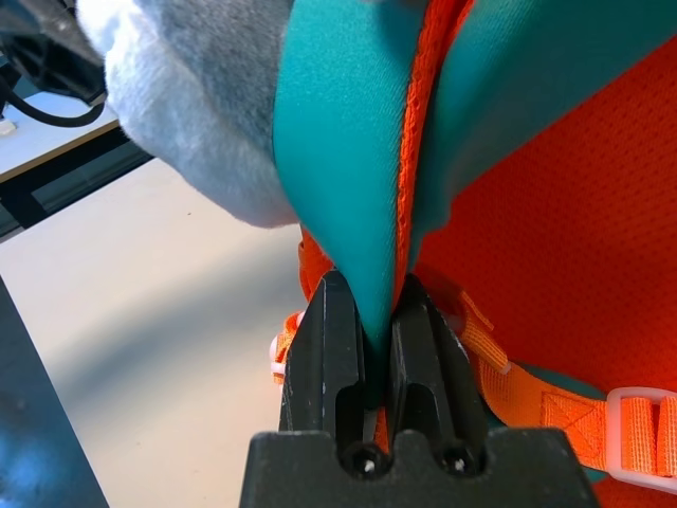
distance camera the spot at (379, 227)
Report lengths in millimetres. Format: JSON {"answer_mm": 92}
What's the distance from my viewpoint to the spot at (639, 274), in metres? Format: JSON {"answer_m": 0.147}
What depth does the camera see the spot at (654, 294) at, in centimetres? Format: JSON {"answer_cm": 14.9}
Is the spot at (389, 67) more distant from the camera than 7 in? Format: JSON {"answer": false}
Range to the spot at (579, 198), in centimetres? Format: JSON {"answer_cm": 14.2}
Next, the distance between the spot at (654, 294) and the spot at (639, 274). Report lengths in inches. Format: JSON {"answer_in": 0.4}
